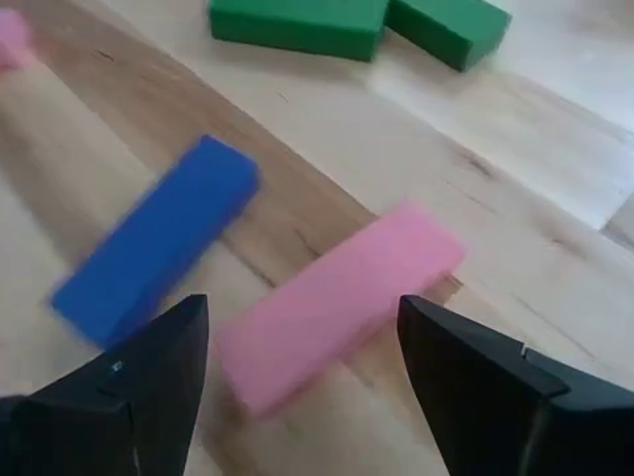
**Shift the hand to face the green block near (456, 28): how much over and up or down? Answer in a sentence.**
Adjust 5.9 cm to the right and 7.3 cm up.

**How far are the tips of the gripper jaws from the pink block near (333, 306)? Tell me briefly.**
1.4 cm in a straight line.

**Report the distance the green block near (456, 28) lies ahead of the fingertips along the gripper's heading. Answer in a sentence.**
The green block near (456, 28) is 8.5 cm ahead.

